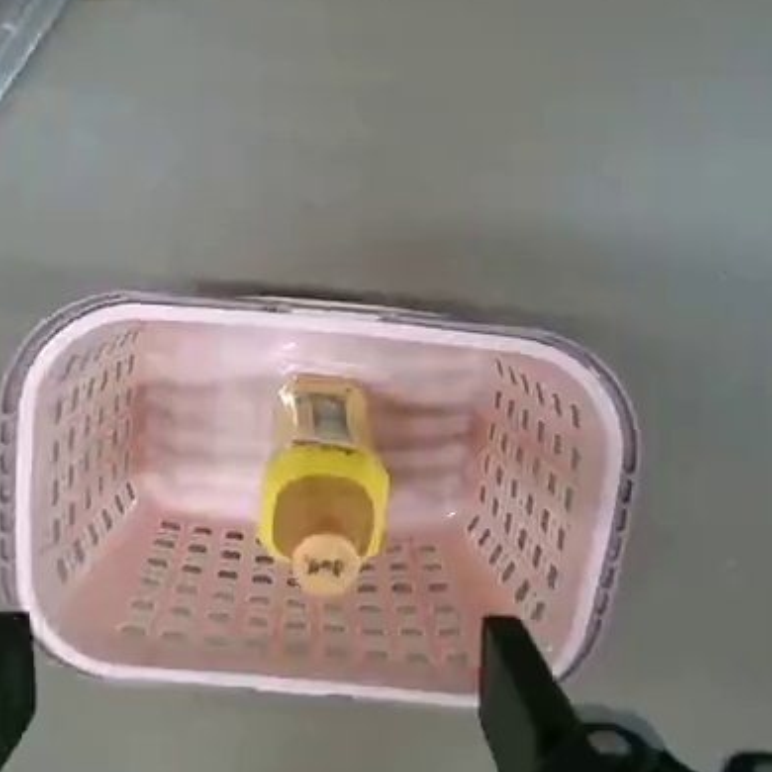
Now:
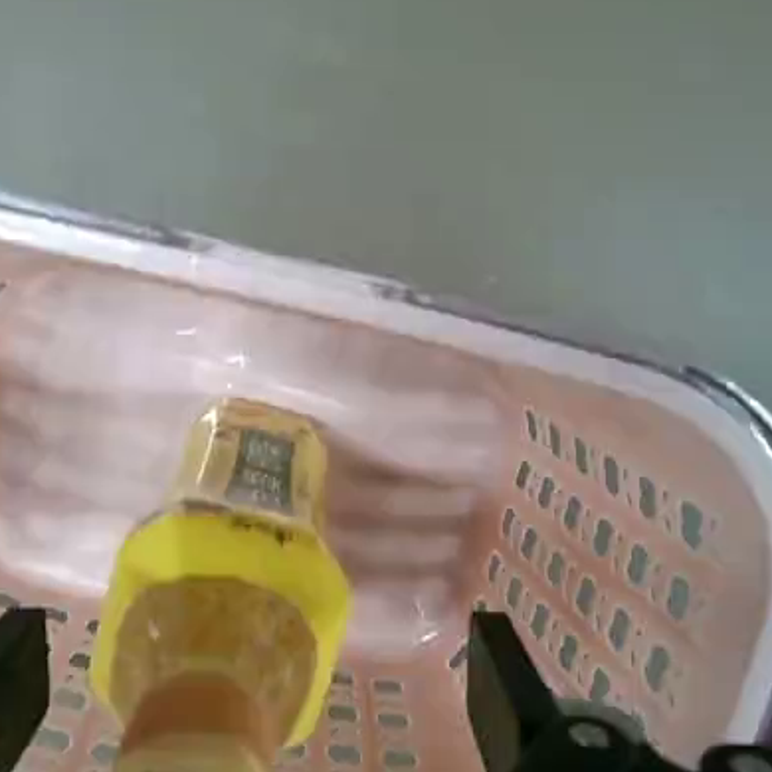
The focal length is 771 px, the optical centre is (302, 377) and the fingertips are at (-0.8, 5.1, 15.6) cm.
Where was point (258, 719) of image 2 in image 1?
[350, 531]
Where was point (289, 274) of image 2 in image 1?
[331, 319]
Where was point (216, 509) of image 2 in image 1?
[312, 442]
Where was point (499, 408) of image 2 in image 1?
[477, 359]
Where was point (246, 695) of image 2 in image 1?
[342, 522]
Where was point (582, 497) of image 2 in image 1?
[529, 409]
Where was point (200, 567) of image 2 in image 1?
[309, 470]
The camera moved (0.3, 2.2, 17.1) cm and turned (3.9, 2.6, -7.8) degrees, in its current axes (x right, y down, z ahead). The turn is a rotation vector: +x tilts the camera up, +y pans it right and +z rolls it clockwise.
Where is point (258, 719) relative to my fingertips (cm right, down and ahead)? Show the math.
Same point in image 1: (350, 531)
Lens distortion: small
Without the rotation = (350, 531) rotated by (-3.9, -2.6, 7.8) degrees = (290, 589)
Parallax in y = 589 - 719 = -130 px
Pixels from centre = 589 - 377 = 212 px
Depth = (focal length * move down - pixels from centre * move ahead) / parallax = (771 * 2.2 - 212 * 17.1) / (-130) = (1696.2 - 3625.2) / (-130) = -1929 / (-130) = 14.8 cm
Right of the camera = (x - centre x) * depth / focal length = (258 - 302) * 14.8 / 771 = -0.8 cm
Down from the camera = (y - centre y) * depth / focal length = (719 - 377) * 14.8 / 771 = 6.6 cm
Offset = (right, down, depth) - fingertips = (-0.8, 6.6, 14.8) - (-0.8, 5.1, 15.6) = (0.0, 1.5, -0.8) cm
Between the fingers? maybe
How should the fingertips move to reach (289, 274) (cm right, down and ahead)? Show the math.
Same point in image 1: (331, 319)
Lens distortion: small
Without the rotation = (331, 319) rotated by (-3.9, -2.6, 7.8) degrees = (300, 374)
Parallax in y = 374 - 274 = 100 px
Pixels from centre = 374 - 377 = -3 px
Depth = (focal length * move down - pixels from centre * move ahead) / parallax = (771 * 2.2 - (-3) * 17.1) / 100 = (1696.2 - (-51.3)) / 100 = 1747.5 / 100 = 17.5 cm
Right of the camera = (x - centre x) * depth / focal length = (289 - 302) * 17.5 / 771 = -0.3 cm
Down from the camera = (y - centre y) * depth / focal length = (274 - 377) * 17.5 / 771 = -2.3 cm
Offset = (right, down, depth) - fingertips = (-0.3, -2.3, 17.5) - (-0.8, 5.1, 15.6) = (0.5, -7.4, 1.9) cm
Between the fingers? no
